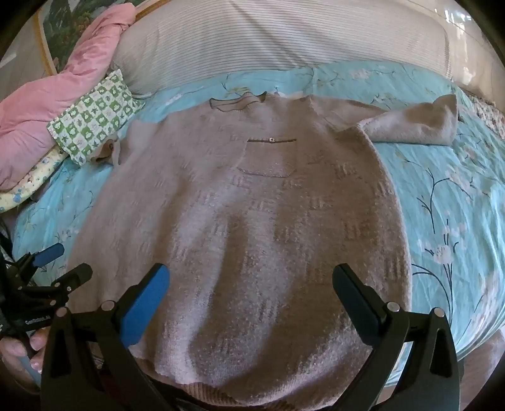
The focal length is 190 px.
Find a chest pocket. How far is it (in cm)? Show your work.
Pixel: (268, 157)
Edge pixels: (243, 158), (295, 158)
Apparent size = 295 - 243 = 52 px
Physical size ≈ 6.8 cm
Distance from the camera = focal length × physical size / apparent size = 190 × 6.8 / 52 = 24.8 cm
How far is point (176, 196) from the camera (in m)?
0.21
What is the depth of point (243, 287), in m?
0.15
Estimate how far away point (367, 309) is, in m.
0.06
